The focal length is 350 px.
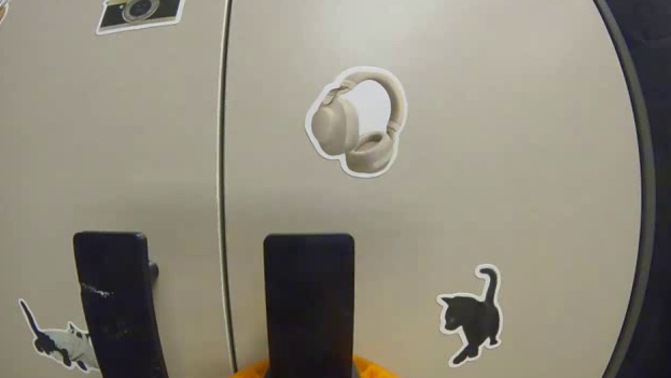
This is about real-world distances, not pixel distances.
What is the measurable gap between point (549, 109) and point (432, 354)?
177mm

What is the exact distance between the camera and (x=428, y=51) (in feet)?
0.546

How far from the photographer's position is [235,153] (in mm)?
154

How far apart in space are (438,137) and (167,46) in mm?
151

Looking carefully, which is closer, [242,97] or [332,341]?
[332,341]

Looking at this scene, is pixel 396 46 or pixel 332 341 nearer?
pixel 332 341

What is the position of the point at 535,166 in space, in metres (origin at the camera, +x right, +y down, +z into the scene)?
(0.112, -0.015, 0.169)

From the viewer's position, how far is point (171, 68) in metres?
0.154

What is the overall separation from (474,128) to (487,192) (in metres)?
0.037

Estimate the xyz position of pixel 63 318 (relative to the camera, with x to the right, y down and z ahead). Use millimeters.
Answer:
(-160, 86, 143)

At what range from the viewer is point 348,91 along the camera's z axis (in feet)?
0.525

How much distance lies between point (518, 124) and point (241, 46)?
154 millimetres

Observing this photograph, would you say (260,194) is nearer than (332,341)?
No

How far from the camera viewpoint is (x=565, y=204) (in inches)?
6.73

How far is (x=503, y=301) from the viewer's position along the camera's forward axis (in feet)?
0.581

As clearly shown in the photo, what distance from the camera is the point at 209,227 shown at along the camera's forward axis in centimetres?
15.2

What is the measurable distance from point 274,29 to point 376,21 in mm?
55

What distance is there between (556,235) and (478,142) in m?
0.079

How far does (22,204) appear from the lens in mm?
143

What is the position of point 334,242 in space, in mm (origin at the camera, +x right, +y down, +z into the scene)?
(0, 20, 111)

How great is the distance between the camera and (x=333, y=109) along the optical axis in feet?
0.520
